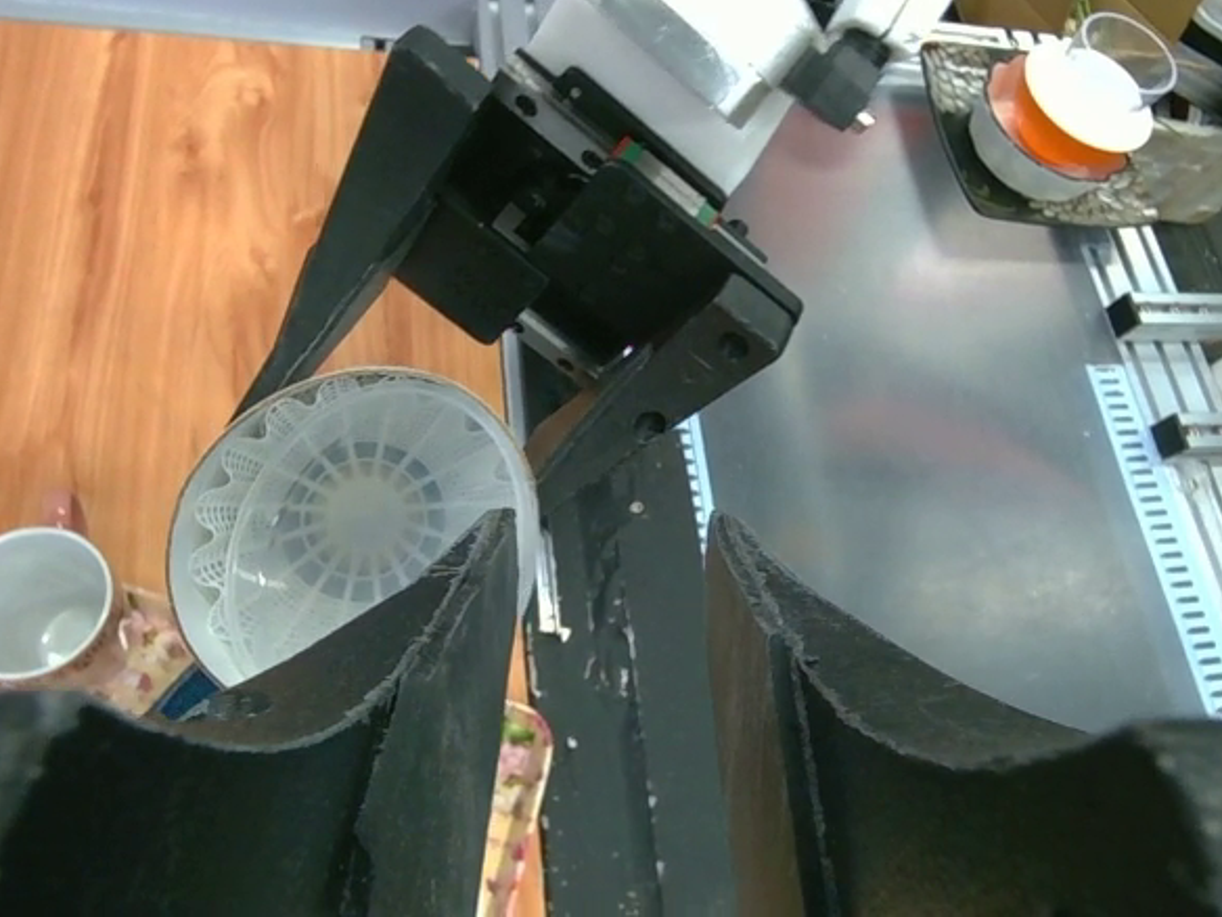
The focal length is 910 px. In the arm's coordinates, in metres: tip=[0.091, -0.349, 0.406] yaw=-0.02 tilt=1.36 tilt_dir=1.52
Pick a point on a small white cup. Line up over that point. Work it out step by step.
Small white cup: pixel (30, 601)
Going straight down, the gripper lands at: (475, 767)
Error right in the image ≈ -0.227 m
Error up in the image ≈ 0.064 m
Image right, in the arm's axes = (cos(yaw), sin(yaw)) = (cos(-0.02), sin(-0.02)) = (1.000, -0.020)
Image up, in the arm's axes = (-sin(yaw), cos(yaw)) = (0.020, 1.000)
Move = error right × image right + error up × image up = -0.227 × (1.000, -0.020) + 0.064 × (0.020, 1.000) = (-0.226, 0.069) m
Target = tip + move = (0.091, -0.349) + (-0.226, 0.069) = (-0.135, -0.280) m
Length of the move = √((-0.226)² + 0.069²) = 0.236 m
Lined up to begin with (within 0.02 m)? 0.236 ≥ 0.02, so no
